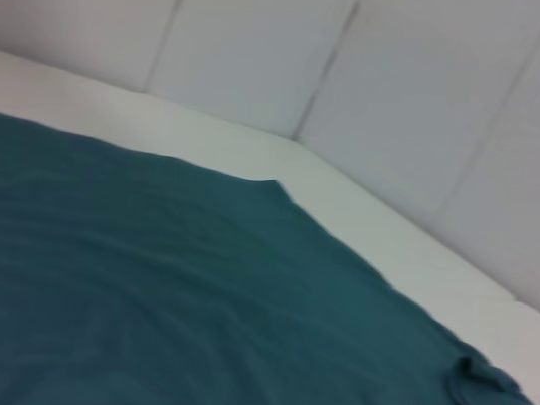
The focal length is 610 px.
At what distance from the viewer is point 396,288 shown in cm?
72.8

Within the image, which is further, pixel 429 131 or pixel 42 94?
pixel 429 131

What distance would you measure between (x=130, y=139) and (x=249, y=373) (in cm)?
46.7

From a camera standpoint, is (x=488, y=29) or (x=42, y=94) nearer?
(x=42, y=94)

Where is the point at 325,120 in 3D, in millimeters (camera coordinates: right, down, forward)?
(117, -175, 1312)

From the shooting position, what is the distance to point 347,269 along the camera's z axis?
0.703 metres

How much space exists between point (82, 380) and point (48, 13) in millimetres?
765

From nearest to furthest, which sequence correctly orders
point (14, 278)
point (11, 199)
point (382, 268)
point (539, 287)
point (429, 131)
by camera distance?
point (14, 278), point (11, 199), point (382, 268), point (539, 287), point (429, 131)

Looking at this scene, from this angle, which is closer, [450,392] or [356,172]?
[450,392]

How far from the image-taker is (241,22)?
114.6 cm

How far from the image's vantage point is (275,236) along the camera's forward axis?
696mm

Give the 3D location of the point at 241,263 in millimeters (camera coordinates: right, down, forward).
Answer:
(-27, 59, 580)

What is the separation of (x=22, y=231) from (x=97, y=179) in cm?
17.1

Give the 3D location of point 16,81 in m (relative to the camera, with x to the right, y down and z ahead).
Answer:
(-0.334, -0.159, 0.806)

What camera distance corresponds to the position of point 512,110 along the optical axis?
1.028 metres

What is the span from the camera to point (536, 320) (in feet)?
2.933

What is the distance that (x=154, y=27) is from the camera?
1.051m

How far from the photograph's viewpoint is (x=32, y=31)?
943 mm

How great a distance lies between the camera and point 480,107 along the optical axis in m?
1.068

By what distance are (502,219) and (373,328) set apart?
0.524 m

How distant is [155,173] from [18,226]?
10.64 inches

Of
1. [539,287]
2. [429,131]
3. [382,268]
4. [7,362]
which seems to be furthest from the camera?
[429,131]

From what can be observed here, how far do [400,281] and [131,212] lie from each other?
14.28 inches
